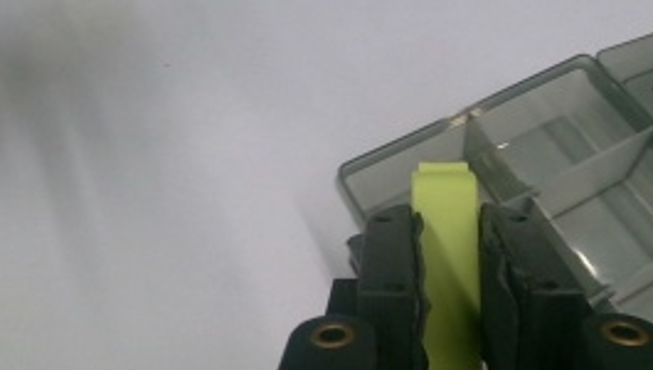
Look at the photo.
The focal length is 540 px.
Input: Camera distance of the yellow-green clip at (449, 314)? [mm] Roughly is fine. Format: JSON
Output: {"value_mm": 87}
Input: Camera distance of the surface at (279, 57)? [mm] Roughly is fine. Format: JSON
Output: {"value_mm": 320}
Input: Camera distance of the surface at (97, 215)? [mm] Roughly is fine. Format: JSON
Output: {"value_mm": 285}
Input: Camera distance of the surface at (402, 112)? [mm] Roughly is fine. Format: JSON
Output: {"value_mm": 286}
